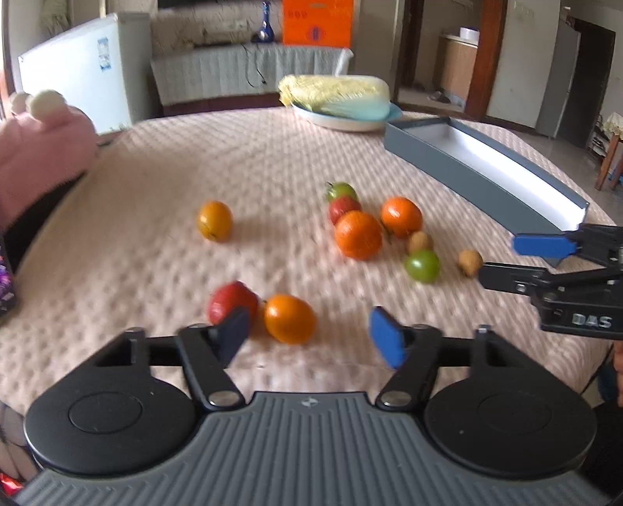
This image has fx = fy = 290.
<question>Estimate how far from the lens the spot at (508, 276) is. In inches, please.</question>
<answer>6.3 inches</answer>
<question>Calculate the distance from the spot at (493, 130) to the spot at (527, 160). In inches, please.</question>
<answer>11.5 inches</answer>
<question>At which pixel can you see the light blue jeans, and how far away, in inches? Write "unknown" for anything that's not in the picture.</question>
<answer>unknown</answer>
